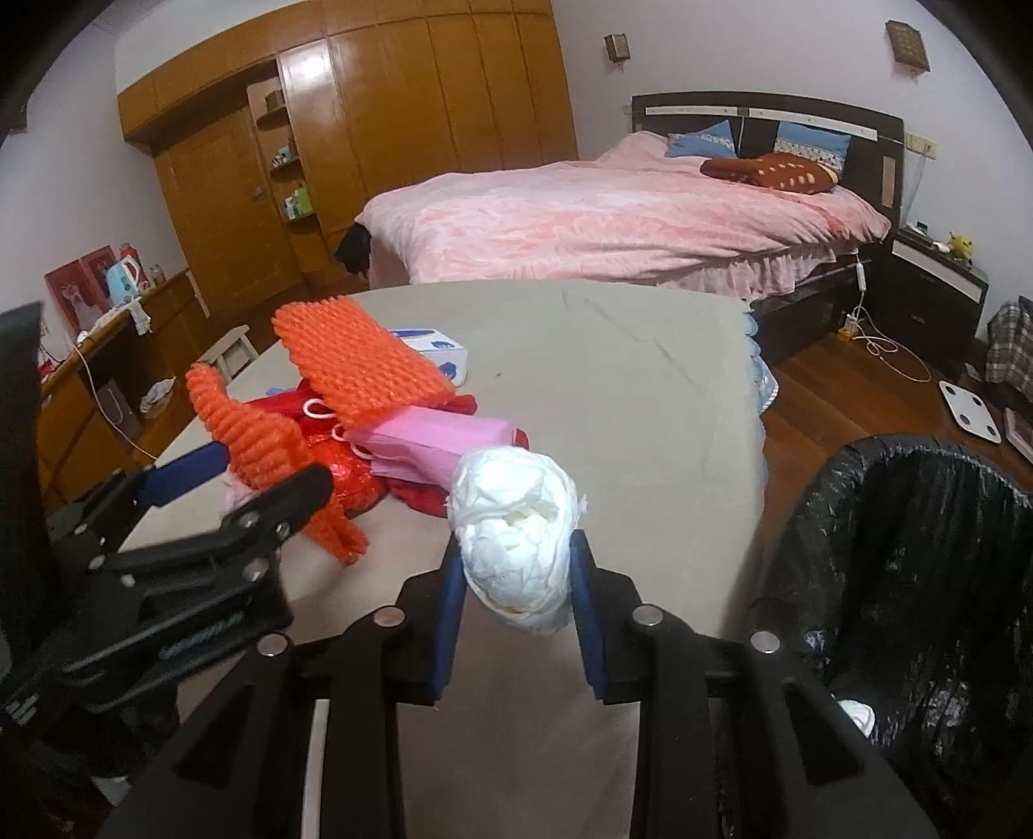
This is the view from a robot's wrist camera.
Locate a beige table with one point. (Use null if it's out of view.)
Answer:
<646, 414>
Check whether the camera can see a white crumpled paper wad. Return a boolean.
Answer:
true
